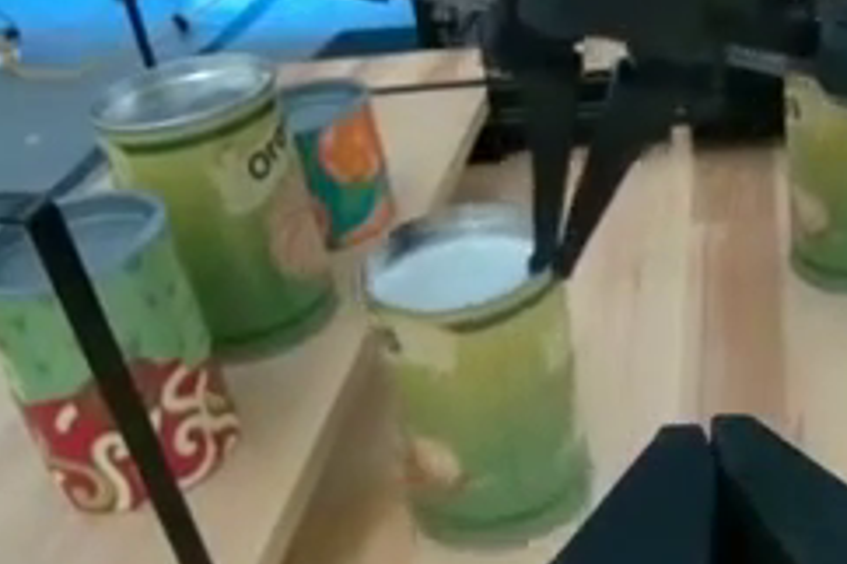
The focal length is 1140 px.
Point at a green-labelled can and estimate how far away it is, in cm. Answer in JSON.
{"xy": [474, 373], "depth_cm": 36.0}
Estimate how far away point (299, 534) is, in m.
0.41
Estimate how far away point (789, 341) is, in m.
0.48
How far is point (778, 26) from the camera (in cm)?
32.8
